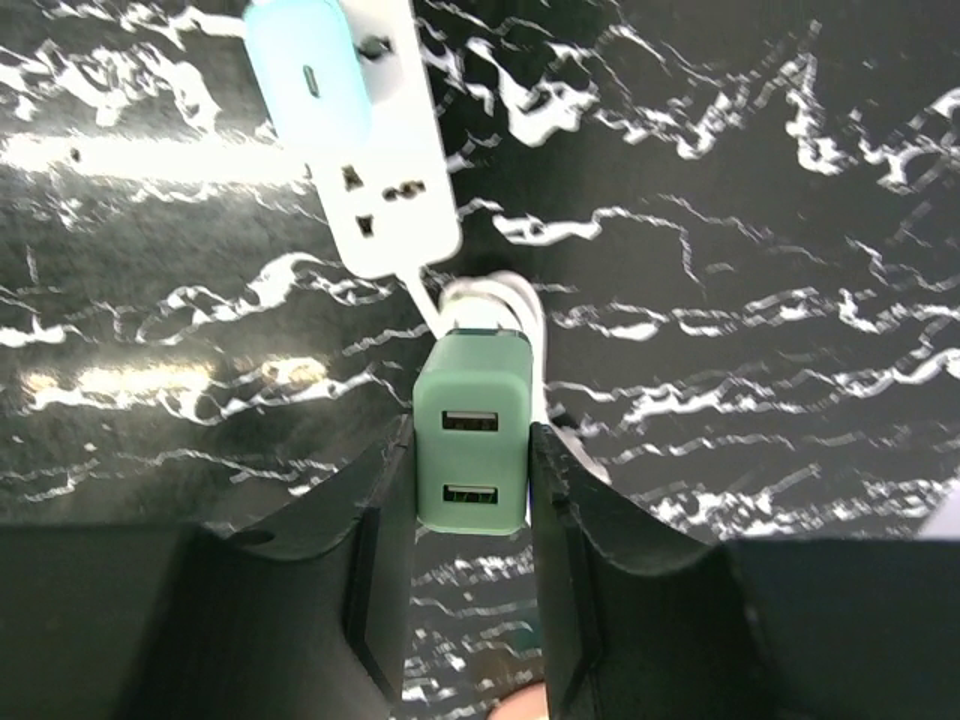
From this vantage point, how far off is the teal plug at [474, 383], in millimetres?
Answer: 126mm
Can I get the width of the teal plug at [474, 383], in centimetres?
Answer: 2.5cm
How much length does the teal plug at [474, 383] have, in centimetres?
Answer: 5.0cm
